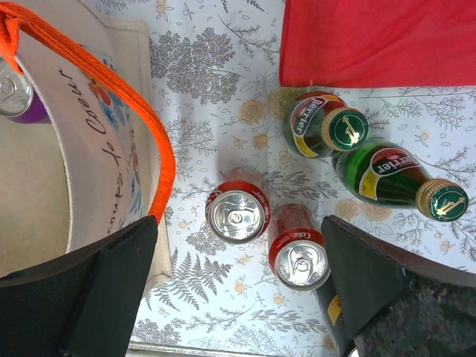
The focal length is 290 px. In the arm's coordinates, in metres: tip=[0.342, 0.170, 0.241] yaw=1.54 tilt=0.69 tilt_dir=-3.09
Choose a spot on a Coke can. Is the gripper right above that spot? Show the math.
Coke can: at (236, 207)
Where the gripper would land: (254, 162)
Offset right in the picture ≈ -0.013 m
Offset up in the picture ≈ -0.029 m
Picture right, in the arm's axes = (cos(yaw), sin(yaw)) = (cos(1.54), sin(1.54)) = (0.031, 1.000)
Picture up, in the arm's axes = (-sin(yaw), cos(yaw)) = (-1.000, 0.031)
Move = offset right × picture right + offset up × picture up = -0.013 × (0.031, 1.000) + (-0.029) × (-1.000, 0.031) = (0.029, -0.014) m
New position = tip + move = (0.342, 0.170) + (0.029, -0.014) = (0.371, 0.156) m
Length of the move = √(0.029² + (-0.014)²) = 0.032 m
Lined up (within 0.02 m)? 0.032 ≥ 0.02, so no
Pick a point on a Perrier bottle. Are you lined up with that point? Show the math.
Perrier bottle: at (381, 172)
Where the gripper would land: (254, 162)
Offset right in the picture ≈ 0.113 m
Offset up in the picture ≈ 0.006 m (as if seen from straight overhead; perspective puts the point's pixel below the landing spot)
Picture right, in the arm's axes = (cos(yaw), sin(yaw)) = (cos(1.54), sin(1.54)) = (0.031, 1.000)
Picture up, in the arm's axes = (-sin(yaw), cos(yaw)) = (-1.000, 0.031)
Move = offset right × picture right + offset up × picture up = 0.113 × (0.031, 1.000) + 0.006 × (-1.000, 0.031) = (-0.002, 0.113) m
New position = tip + move = (0.342, 0.170) + (-0.002, 0.113) = (0.340, 0.283) m
Length of the move = √((-0.002)² + 0.113²) = 0.113 m
Lined up (within 0.02 m)? 0.113 ≥ 0.02, so no
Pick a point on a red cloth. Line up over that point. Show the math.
Red cloth: at (347, 44)
Where the gripper would land: (254, 162)
Offset right in the picture ≈ 0.108 m
Offset up in the picture ≈ 0.138 m
Picture right, in the arm's axes = (cos(yaw), sin(yaw)) = (cos(1.54), sin(1.54)) = (0.031, 1.000)
Picture up, in the arm's axes = (-sin(yaw), cos(yaw)) = (-1.000, 0.031)
Move = offset right × picture right + offset up × picture up = 0.108 × (0.031, 1.000) + 0.138 × (-1.000, 0.031) = (-0.135, 0.112) m
New position = tip + move = (0.342, 0.170) + (-0.135, 0.112) = (0.207, 0.282) m
Length of the move = √((-0.135)² + 0.112²) = 0.175 m
Lined up to begin with (within 0.02 m)? 0.175 ≥ 0.02, so no
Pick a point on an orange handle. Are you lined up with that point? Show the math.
Orange handle: at (15, 16)
Where the gripper would land: (254, 162)
Offset right in the picture ≈ -0.108 m
Offset up in the picture ≈ 0.100 m
Picture right, in the arm's axes = (cos(yaw), sin(yaw)) = (cos(1.54), sin(1.54)) = (0.031, 1.000)
Picture up, in the arm's axes = (-sin(yaw), cos(yaw)) = (-1.000, 0.031)
Move = offset right × picture right + offset up × picture up = -0.108 × (0.031, 1.000) + 0.100 × (-1.000, 0.031) = (-0.103, -0.105) m
New position = tip + move = (0.342, 0.170) + (-0.103, -0.105) = (0.239, 0.065) m
Length of the move = √((-0.103)² + (-0.105)²) = 0.147 m
Lined up (within 0.02 m)? 0.147 ≥ 0.02, so no
